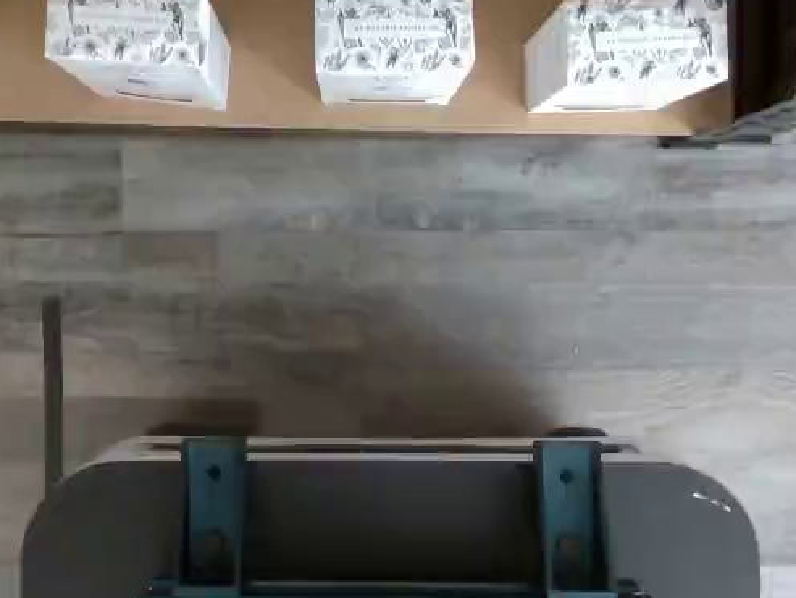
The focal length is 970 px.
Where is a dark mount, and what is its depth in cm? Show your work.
Location: (389, 532)
Edge pixels: (26, 528), (753, 528)
Size in pixels = 753 - 26 = 727 px
Actual size ~ 49.5 cm
Depth = focal length * actual size / size in pixels = 970 * 49.5 / 727 = 66.0 cm
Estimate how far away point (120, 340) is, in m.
0.994
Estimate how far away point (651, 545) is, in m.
0.665
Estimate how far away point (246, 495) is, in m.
0.672
